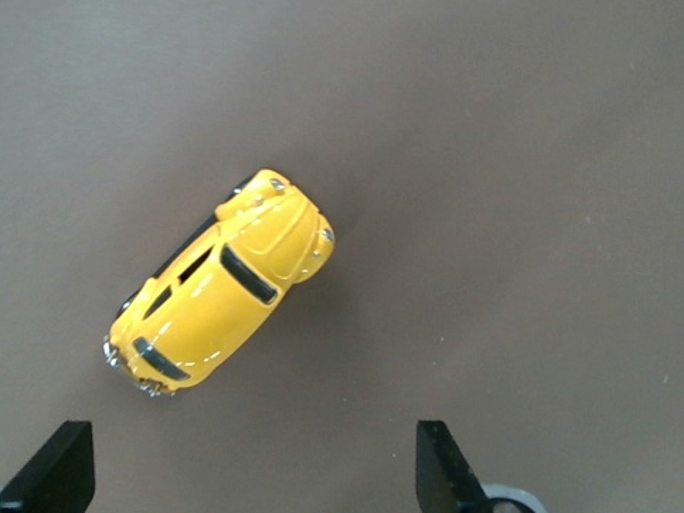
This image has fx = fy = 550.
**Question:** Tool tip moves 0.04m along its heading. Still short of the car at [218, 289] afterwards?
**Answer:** Yes.

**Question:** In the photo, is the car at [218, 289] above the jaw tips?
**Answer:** Yes.

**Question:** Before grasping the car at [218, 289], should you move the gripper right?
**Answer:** No.

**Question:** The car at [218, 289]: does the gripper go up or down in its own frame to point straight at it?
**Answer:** Up.

